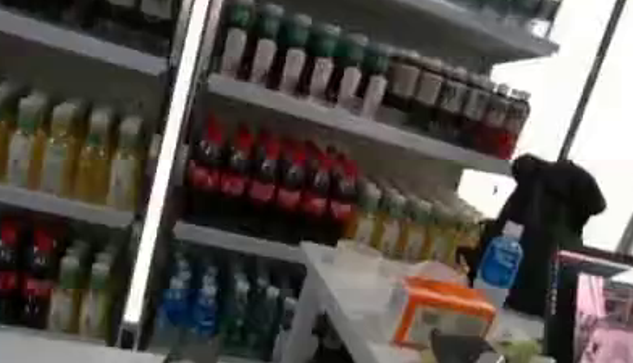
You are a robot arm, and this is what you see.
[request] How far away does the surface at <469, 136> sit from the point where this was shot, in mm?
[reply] 1492 mm from the camera.
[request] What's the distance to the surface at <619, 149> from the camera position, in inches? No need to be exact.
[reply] Around 90 in.
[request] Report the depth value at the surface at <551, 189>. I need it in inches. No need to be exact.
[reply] 49 in or so.
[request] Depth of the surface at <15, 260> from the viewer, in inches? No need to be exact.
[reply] The camera is 48 in from the surface at <15, 260>.
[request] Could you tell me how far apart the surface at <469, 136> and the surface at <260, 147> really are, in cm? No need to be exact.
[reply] About 58 cm, straight-line.
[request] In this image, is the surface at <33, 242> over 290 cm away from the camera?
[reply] no
